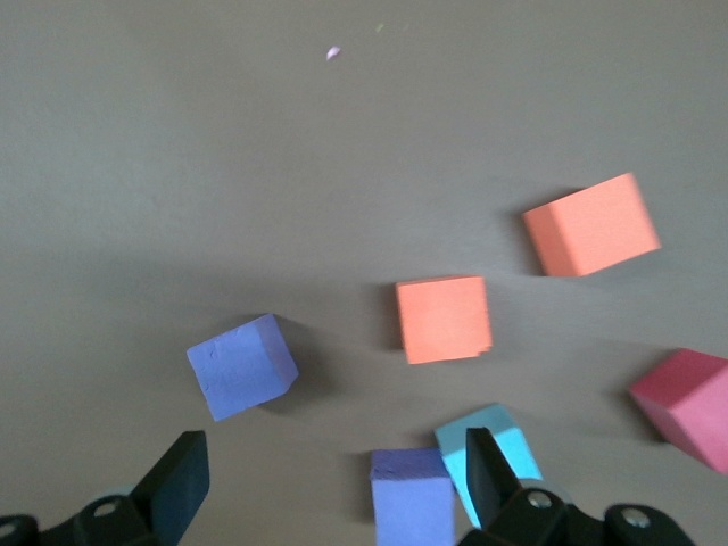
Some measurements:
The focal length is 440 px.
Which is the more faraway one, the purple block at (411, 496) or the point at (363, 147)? The point at (363, 147).
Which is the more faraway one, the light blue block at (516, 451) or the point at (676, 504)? The point at (676, 504).
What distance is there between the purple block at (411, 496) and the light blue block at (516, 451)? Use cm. Approx. 8.6 centimeters.
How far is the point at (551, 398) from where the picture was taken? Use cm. Approx. 37.9 centimeters.
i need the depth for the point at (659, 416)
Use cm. Approx. 34.8 centimeters.
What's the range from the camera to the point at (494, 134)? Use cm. Approx. 37.8 centimeters.
